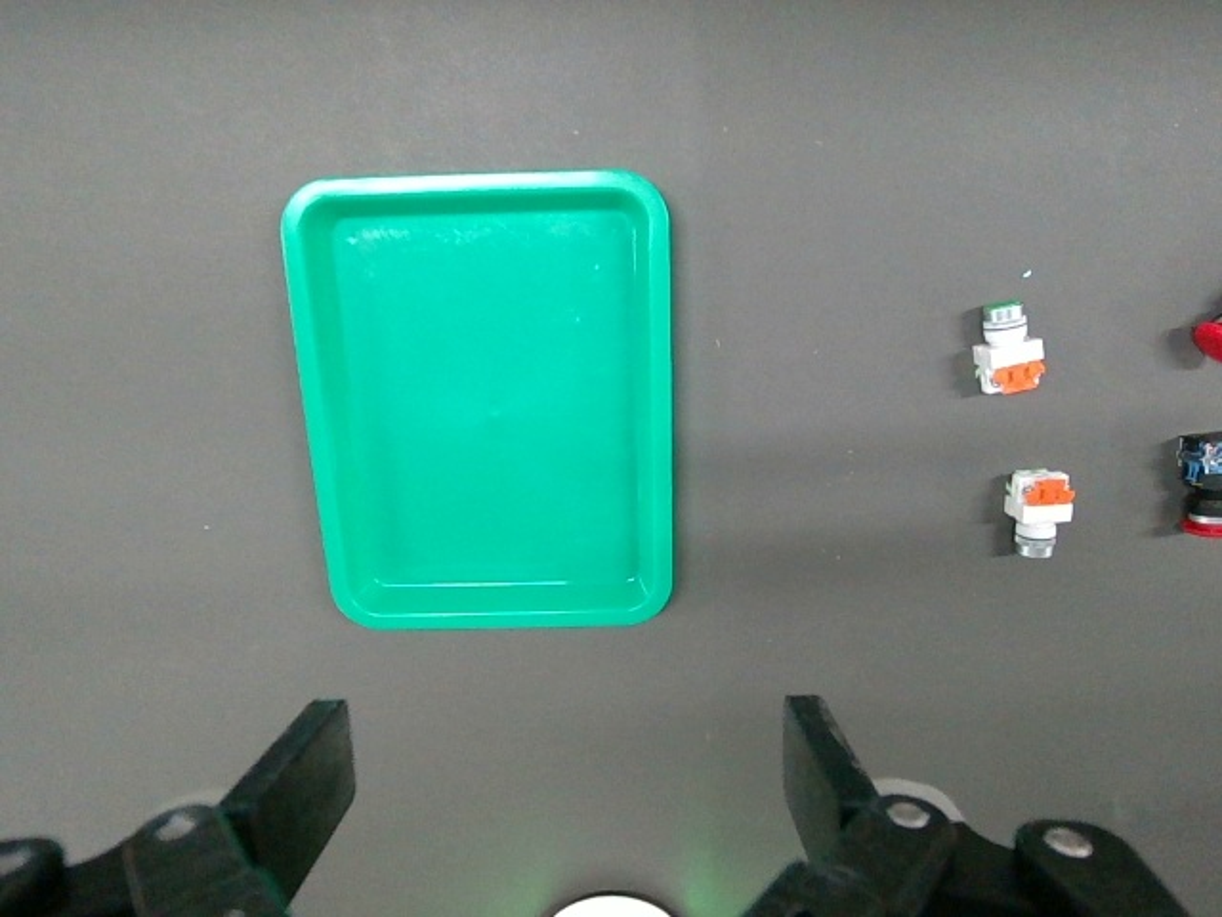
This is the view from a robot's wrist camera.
[request] Hey, how wide's the green tray? Tell me briefly.
[reply] About 262mm, judging by the image.
